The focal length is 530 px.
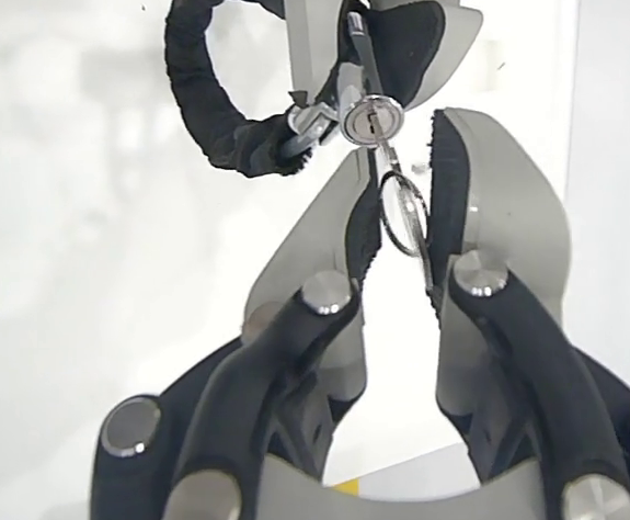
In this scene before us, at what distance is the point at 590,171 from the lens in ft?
4.397

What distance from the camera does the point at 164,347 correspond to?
48.0 centimetres

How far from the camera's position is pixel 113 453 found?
0.260 ft

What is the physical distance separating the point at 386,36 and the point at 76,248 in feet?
1.109

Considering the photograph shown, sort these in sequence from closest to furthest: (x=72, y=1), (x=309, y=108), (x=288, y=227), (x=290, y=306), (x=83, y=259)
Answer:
(x=290, y=306), (x=309, y=108), (x=72, y=1), (x=83, y=259), (x=288, y=227)

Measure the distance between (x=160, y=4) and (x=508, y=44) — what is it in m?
0.299

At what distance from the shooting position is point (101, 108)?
1.319 ft

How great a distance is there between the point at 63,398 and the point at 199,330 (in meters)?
0.108

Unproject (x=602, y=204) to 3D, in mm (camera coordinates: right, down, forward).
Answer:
(798, -137, 1388)

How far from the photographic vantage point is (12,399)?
17.98 inches

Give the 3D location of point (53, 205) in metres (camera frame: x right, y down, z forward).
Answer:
(-0.189, -0.040, 0.417)

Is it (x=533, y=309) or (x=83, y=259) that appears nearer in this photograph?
(x=533, y=309)

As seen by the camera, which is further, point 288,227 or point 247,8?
point 288,227

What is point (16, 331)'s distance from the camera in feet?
1.446

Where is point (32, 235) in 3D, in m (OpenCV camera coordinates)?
(-0.202, -0.019, 0.420)

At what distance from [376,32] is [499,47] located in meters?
0.335

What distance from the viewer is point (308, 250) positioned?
102mm

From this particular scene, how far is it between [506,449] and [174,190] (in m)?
0.393

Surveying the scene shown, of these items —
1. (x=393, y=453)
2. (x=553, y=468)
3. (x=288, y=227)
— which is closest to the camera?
(x=553, y=468)

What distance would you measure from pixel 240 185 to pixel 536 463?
405 mm

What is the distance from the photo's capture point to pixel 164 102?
0.413 m

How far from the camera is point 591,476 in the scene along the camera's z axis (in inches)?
2.49

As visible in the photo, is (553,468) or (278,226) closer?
(553,468)
